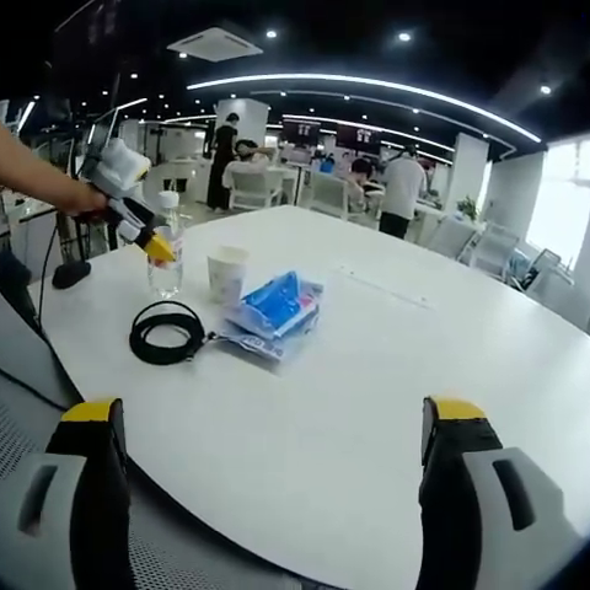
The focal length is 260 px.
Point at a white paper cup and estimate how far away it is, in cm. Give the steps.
Position in the image: (230, 261)
Endpoints: (220, 303), (229, 247)
Apparent size = sqrt((229 - 220)**2 + (303 - 247)**2) = 57 px
Physical size ~ 9.8 cm
Depth = focal length * physical size / apparent size = 260 * 9.8 / 57 = 44.7 cm
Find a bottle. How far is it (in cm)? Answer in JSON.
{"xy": [164, 275], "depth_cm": 38.4}
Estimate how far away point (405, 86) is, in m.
2.640
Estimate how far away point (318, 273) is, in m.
0.604
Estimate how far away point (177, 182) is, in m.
4.778
